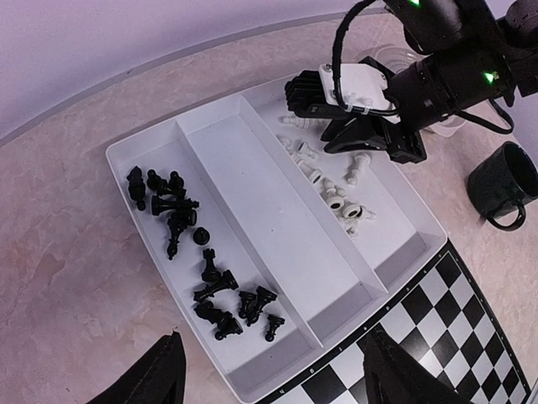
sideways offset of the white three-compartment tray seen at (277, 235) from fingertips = 0.7 cm right
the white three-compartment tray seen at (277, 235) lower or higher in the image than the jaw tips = higher
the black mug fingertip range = 36.9 cm
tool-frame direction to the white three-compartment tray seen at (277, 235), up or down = down
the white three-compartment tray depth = 29.0 cm
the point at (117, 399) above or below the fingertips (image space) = below
